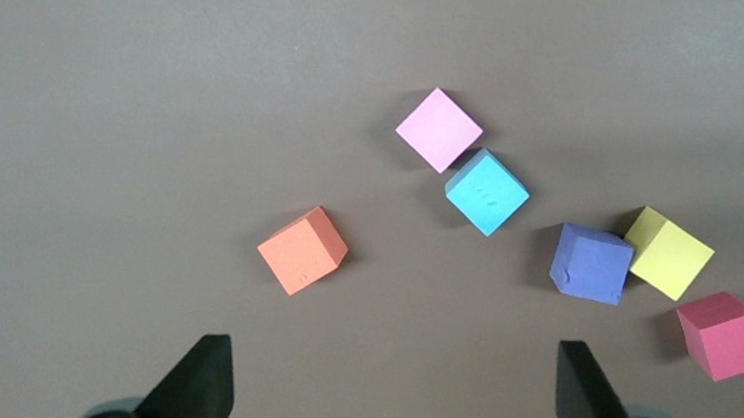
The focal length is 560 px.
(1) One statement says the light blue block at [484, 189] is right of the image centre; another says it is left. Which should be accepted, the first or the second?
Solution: the first
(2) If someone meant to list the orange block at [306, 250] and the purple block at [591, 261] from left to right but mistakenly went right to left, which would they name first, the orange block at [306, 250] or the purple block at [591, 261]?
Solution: the purple block
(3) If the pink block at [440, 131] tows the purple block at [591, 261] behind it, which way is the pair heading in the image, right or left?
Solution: left
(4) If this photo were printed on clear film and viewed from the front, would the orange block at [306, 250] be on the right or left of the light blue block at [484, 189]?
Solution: left
